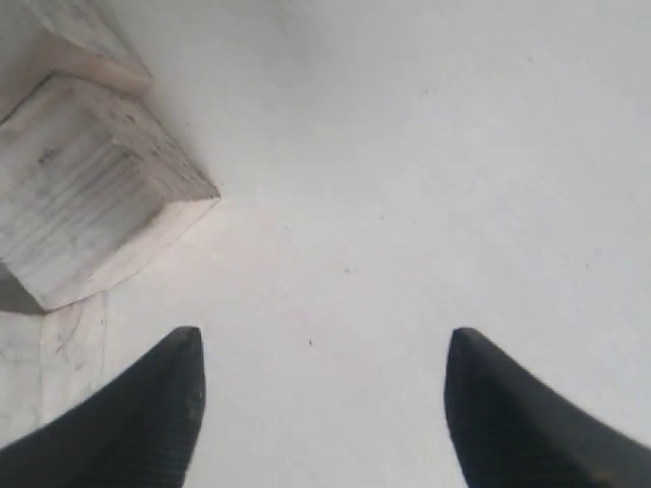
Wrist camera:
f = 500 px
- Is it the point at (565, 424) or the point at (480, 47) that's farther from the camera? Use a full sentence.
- Out of the point at (565, 424) and the point at (480, 47), the one further from the camera is the point at (480, 47).
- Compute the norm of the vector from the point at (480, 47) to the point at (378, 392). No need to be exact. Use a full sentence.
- The distance from the point at (480, 47) to the point at (378, 392) is 134mm.
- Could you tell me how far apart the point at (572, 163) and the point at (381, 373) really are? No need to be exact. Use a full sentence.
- distance from the point at (572, 163) to the point at (381, 373) is roughly 105mm
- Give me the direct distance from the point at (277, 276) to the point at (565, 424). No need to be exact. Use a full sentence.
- The Euclidean distance from the point at (277, 276) to the point at (565, 424) measures 131mm.
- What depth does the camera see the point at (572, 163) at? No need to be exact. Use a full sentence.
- Measured from the camera, the point at (572, 163) is 179mm away.
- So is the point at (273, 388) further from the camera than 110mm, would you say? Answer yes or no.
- Yes.
